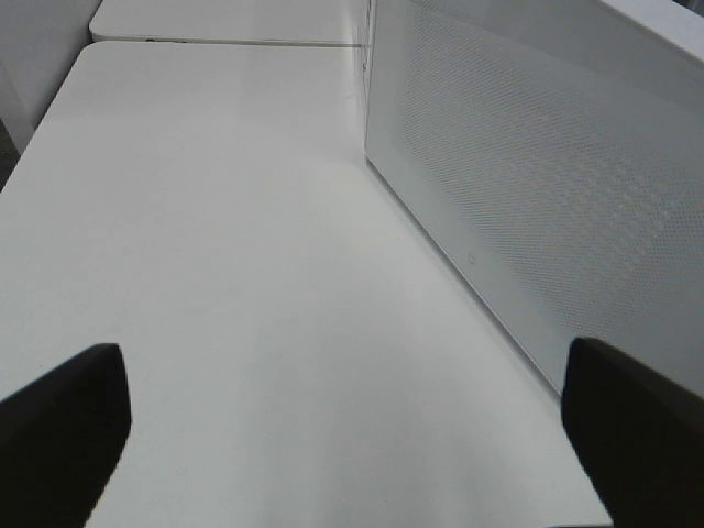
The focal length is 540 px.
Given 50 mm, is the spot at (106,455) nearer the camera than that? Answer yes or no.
no
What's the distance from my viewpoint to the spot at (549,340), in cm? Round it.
38 cm
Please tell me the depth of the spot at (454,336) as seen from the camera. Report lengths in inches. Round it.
16 in
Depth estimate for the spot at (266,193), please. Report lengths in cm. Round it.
51 cm
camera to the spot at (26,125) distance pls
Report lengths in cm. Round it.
58 cm
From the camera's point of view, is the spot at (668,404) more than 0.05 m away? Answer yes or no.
yes
